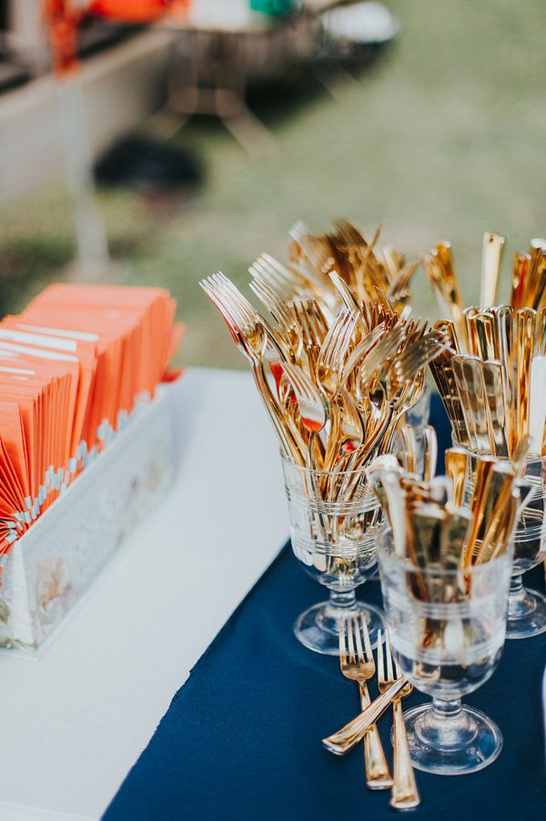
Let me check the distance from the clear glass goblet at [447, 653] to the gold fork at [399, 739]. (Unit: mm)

93 millimetres

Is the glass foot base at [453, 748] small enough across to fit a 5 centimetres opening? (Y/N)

N

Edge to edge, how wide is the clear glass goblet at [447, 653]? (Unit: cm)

Looks like 7 centimetres.

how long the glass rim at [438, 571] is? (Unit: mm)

About 86 millimetres, I think.

